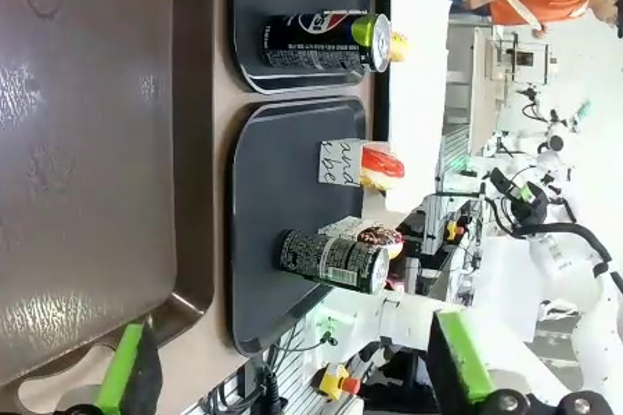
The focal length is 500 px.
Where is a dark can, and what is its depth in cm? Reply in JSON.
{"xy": [331, 39], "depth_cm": 42.4}
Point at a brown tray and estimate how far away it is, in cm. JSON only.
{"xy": [14, 148], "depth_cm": 25.6}
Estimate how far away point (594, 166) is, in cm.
352.3
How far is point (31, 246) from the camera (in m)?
0.27
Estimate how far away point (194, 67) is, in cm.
36.5
